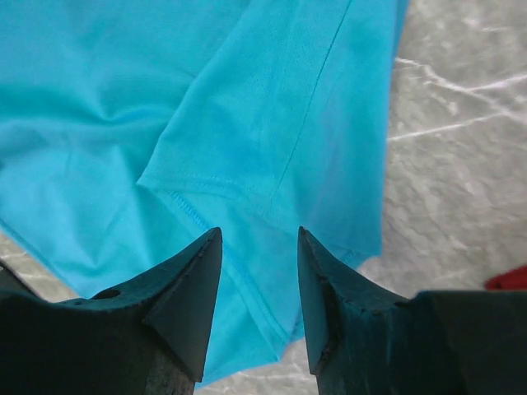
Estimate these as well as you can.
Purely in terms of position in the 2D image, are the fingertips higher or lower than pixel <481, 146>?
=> lower
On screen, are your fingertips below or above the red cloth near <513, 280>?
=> above
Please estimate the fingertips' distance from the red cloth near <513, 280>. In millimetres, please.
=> 223 millimetres
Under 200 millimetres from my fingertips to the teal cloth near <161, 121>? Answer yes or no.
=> yes
